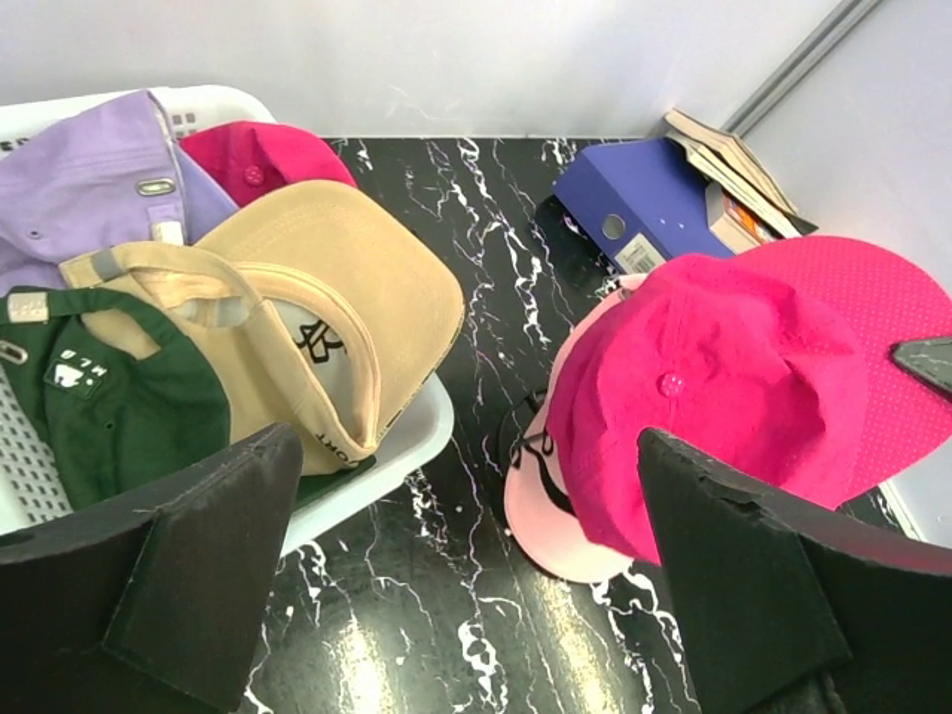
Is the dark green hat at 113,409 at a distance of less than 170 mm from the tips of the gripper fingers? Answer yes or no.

no

